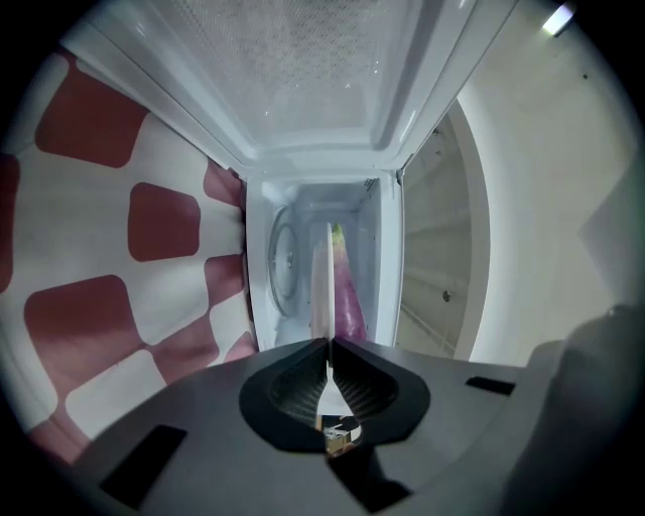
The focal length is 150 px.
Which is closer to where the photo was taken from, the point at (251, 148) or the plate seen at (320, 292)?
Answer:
plate seen at (320, 292)
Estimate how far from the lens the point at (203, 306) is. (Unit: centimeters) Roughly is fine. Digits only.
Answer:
15
